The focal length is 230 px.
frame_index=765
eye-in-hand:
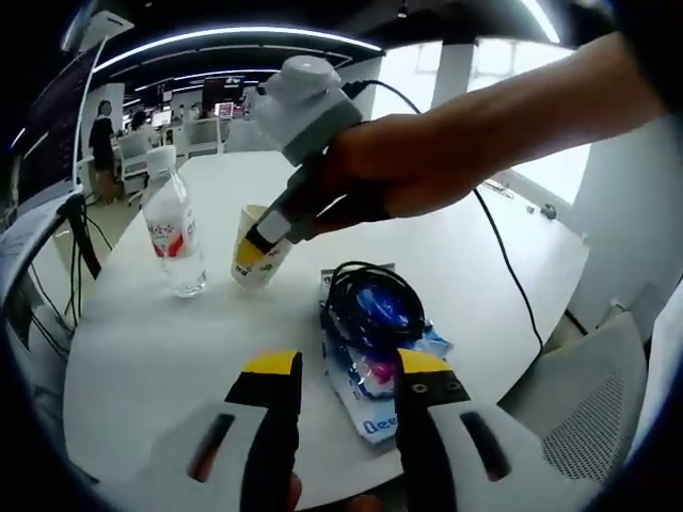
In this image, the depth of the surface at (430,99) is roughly 278 centimetres.
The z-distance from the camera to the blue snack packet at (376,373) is 18 centimetres.
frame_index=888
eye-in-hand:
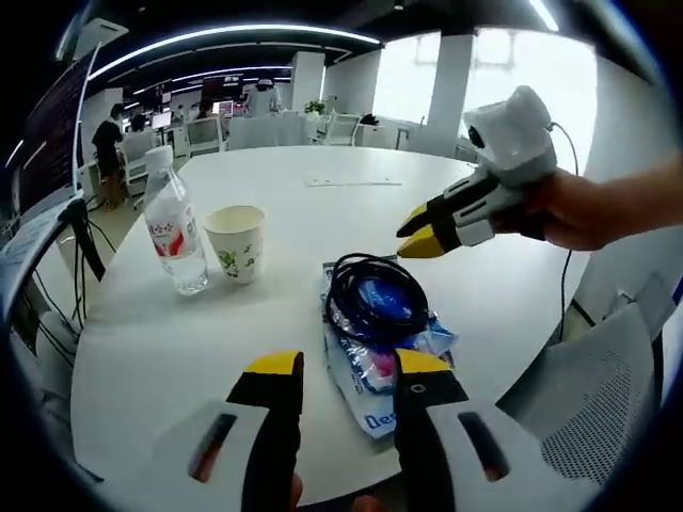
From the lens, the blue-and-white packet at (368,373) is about 18 centimetres away.
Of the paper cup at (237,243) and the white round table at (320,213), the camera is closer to the paper cup.
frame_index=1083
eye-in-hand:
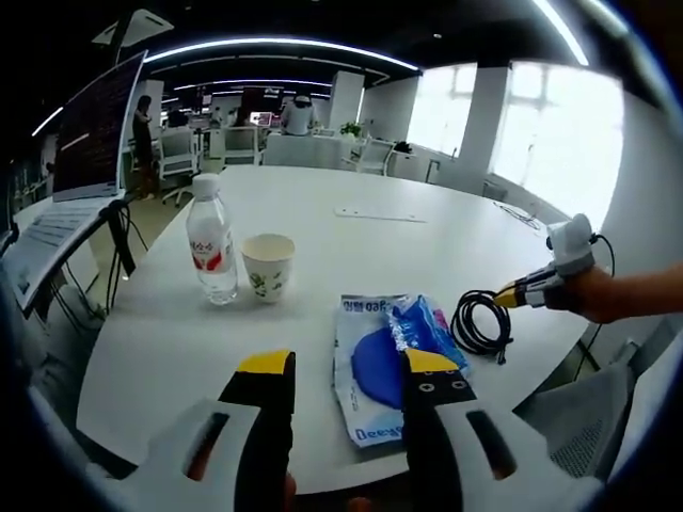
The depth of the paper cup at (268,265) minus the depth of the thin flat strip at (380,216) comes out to -39 centimetres.
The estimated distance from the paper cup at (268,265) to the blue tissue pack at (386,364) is 18 centimetres.
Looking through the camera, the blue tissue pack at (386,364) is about 24 centimetres away.
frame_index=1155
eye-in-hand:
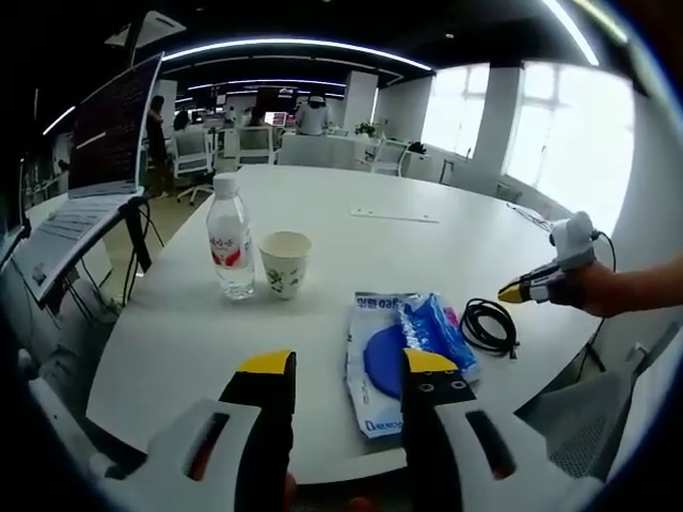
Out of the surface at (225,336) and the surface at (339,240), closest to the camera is the surface at (225,336).
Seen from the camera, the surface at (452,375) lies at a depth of 8 centimetres.
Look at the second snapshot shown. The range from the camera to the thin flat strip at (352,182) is 61 centimetres.
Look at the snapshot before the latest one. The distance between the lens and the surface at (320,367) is 24 centimetres.
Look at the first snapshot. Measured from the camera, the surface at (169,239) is 17 centimetres away.
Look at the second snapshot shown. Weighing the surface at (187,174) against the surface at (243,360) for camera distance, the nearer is the surface at (243,360).
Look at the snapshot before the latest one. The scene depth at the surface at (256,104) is 269 centimetres.
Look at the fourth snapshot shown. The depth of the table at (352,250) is 46 centimetres.
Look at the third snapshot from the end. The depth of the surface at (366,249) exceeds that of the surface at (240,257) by 12 centimetres.
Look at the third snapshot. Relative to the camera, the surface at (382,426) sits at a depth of 17 centimetres.
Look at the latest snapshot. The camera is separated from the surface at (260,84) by 444 centimetres.
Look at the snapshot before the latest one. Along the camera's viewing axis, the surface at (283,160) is 114 centimetres out.
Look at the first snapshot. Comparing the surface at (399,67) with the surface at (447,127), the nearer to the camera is the surface at (447,127).
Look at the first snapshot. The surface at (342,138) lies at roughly 13 centimetres from the camera.
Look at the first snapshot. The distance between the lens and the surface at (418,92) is 298 centimetres.
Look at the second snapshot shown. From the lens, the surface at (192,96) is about 310 centimetres away.
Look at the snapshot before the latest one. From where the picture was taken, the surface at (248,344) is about 24 centimetres away.
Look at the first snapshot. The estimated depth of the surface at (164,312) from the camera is 19 centimetres.
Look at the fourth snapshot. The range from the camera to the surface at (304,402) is 20 centimetres.
